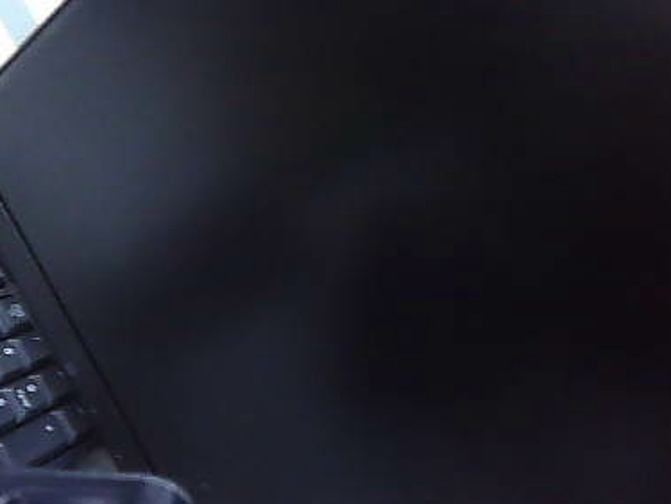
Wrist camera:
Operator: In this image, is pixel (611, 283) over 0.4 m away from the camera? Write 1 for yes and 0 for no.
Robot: 0
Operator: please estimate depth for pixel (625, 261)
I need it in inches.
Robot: 8.5 in.
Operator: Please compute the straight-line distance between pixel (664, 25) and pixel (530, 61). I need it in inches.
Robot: Around 1.3 in.
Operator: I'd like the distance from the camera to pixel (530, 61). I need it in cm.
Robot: It's roughly 22.0 cm from the lens.
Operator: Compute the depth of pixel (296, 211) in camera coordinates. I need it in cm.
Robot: The depth is 25.2 cm.
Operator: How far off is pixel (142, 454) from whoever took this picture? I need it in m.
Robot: About 0.289 m from the camera.
